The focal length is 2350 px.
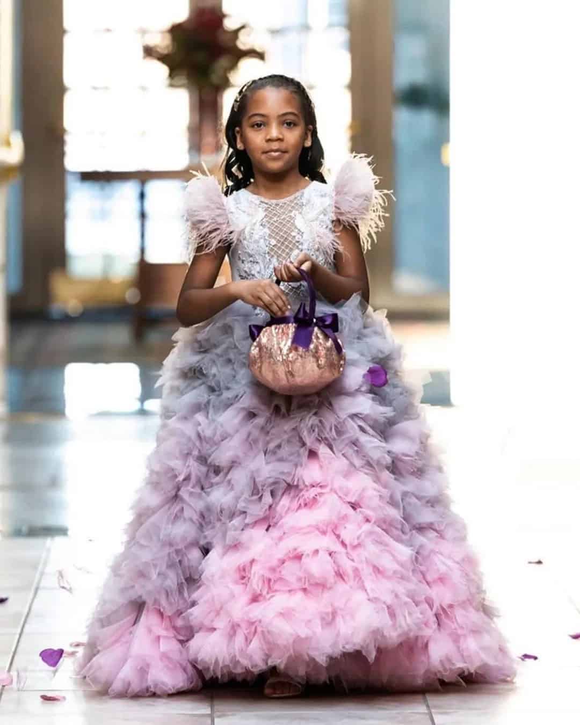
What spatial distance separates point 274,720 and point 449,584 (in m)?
0.45

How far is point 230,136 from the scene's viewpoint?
443 centimetres

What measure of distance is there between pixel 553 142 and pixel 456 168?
1.86 feet

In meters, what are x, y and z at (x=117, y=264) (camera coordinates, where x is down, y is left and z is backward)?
(-0.67, 1.17, -15.98)

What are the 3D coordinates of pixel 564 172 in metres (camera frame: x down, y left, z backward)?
(-0.62, -0.90, -7.74)

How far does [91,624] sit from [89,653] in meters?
0.05

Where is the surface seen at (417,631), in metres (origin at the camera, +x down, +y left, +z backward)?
(0.45, -0.21, -3.96)

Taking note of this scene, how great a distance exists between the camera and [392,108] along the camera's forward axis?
52.7ft

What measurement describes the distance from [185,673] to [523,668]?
68 centimetres

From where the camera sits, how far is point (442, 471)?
4340 mm

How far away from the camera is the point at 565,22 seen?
7.76 m

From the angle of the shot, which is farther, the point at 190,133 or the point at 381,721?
the point at 190,133

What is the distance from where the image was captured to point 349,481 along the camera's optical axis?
13.4 feet

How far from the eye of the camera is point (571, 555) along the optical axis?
587 cm

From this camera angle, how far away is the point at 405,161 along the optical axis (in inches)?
636

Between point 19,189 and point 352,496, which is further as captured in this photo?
point 19,189

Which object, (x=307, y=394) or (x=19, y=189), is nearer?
(x=307, y=394)

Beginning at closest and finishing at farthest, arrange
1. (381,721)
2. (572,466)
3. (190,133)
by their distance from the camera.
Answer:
(381,721)
(572,466)
(190,133)

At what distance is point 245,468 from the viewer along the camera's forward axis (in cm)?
412

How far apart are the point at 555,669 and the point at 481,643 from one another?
0.31 m

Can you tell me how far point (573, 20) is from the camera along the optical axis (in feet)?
25.4

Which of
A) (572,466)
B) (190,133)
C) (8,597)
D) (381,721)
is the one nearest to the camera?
(381,721)

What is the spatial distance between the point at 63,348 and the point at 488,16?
5.97 m
